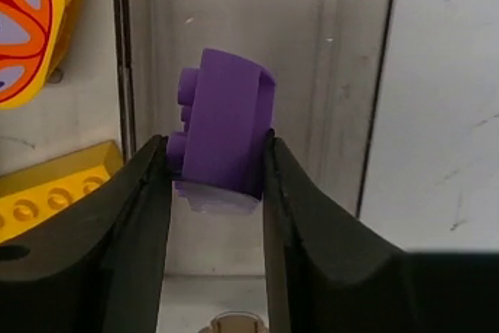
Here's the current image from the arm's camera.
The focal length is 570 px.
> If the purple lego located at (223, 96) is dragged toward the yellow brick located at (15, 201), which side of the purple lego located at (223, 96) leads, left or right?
left
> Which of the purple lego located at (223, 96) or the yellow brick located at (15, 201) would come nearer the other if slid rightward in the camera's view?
the yellow brick
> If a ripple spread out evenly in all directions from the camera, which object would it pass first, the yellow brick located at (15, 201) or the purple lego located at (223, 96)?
the purple lego
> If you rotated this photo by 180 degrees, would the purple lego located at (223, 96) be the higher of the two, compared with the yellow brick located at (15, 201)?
no
